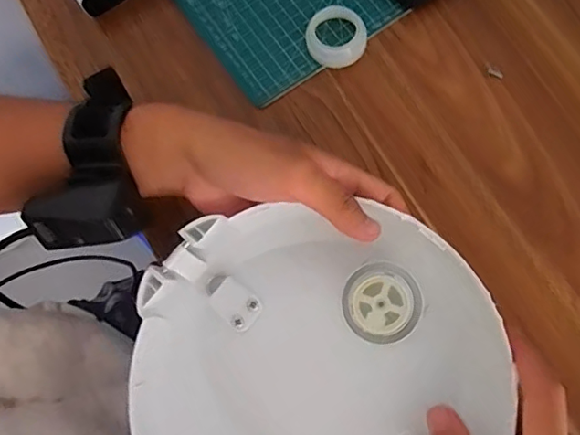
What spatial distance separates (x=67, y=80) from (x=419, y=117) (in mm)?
280

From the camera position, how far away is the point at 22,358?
318 mm

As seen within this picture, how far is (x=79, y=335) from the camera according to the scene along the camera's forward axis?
0.370 metres

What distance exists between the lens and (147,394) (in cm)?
31.2

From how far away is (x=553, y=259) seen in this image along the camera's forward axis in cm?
35.1

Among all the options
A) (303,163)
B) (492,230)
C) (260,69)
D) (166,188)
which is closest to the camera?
(303,163)

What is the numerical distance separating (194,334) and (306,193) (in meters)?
0.112

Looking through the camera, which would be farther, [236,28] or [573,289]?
[236,28]

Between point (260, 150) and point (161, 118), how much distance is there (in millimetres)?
67

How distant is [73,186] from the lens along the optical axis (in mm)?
313

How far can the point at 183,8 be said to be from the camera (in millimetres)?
417

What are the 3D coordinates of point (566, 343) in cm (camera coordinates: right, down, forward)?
(18.1, 8.2, 33.7)

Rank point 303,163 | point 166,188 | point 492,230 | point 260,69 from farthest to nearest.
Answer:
point 260,69 > point 492,230 > point 166,188 > point 303,163

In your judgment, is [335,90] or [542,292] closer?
[542,292]

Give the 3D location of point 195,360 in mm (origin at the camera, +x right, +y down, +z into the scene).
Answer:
(-54, 83, 320)

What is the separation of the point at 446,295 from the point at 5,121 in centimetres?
28.5

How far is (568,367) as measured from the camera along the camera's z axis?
33.3cm

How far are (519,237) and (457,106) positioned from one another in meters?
0.104

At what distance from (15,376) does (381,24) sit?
33.8cm

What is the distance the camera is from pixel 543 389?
25.4cm

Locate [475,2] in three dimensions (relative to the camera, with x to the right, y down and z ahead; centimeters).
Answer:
(14.3, -16.6, 39.0)

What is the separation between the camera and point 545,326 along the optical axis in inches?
13.50

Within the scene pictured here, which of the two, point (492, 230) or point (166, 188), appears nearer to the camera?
point (166, 188)
